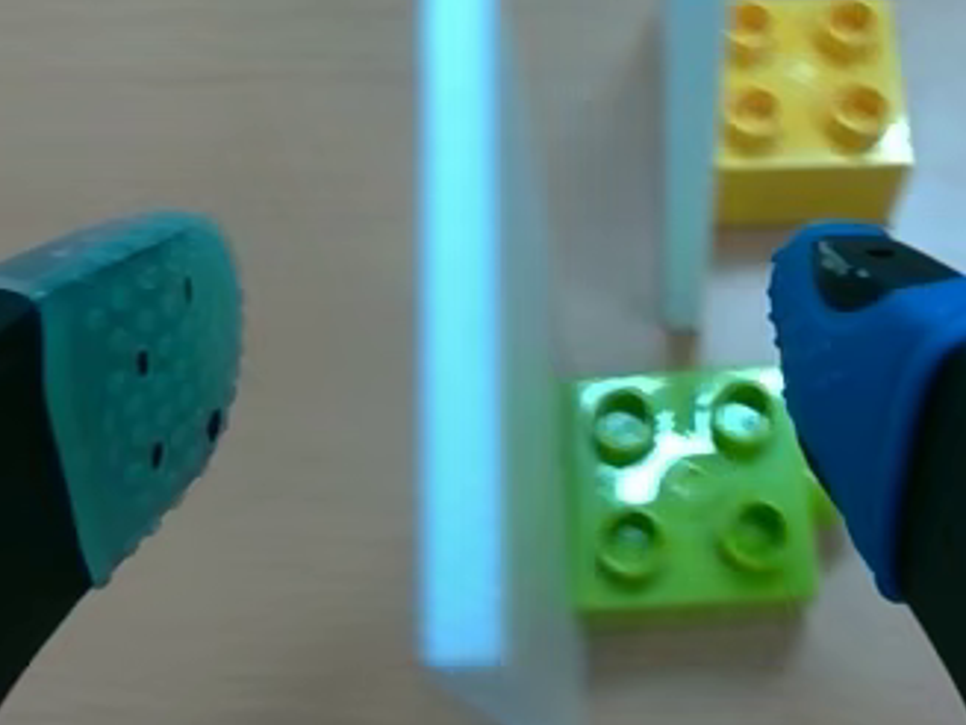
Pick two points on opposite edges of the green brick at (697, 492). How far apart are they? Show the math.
Actual span ~ 3.2 cm
Opposite edges: (688, 372), (706, 610)
Span in pixels = sqrt((706 - 688)**2 + (610 - 372)**2) = 239 px
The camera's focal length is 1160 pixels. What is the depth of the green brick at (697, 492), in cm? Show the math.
Depth = focal length * actual span / span in pixels = 1160 * 3.2 / 239 = 15.5 cm
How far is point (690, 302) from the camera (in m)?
0.179
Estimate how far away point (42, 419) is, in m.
0.105
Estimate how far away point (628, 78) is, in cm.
21.4
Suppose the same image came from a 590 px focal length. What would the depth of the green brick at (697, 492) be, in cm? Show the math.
Depth = focal length * actual span / span in pixels = 590 * 3.2 / 239 = 7.9 cm
